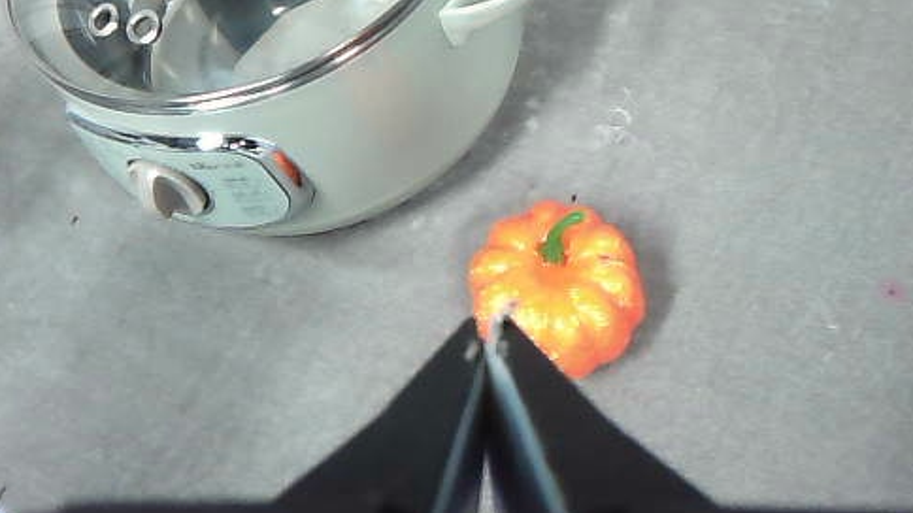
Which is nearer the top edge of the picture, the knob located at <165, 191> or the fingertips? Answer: The knob located at <165, 191> is closer to the top edge than the fingertips.
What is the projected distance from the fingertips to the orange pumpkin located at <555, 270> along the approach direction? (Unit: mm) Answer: The forward offset of the orange pumpkin located at <555, 270> from the gripper's fingertips along the approach axis is 224 millimetres.
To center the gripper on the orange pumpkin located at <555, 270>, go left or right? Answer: To line up with the orange pumpkin located at <555, 270>, the gripper must shift right.
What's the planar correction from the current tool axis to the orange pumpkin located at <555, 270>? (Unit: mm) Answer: In gripper coordinates, pointing the fingers straight at the orange pumpkin located at <555, 270> calls for a shift of 31 millimetres to the right and 106 millimetres down.
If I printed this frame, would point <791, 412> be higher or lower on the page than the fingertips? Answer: In the frame, point <791, 412> appears lower than the fingertips.
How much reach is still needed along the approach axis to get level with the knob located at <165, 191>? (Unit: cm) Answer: The fingertips would draw level with the knob located at <165, 191> after a forward move of 25.2 centimetres.
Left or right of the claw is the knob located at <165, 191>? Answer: The knob located at <165, 191> lies to the gripper's left.
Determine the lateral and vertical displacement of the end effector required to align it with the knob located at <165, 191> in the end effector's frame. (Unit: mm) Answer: The in-plane displacement from the gripper axis to the knob located at <165, 191> amounts to 150 millimetres to the left and 79 millimetres down.
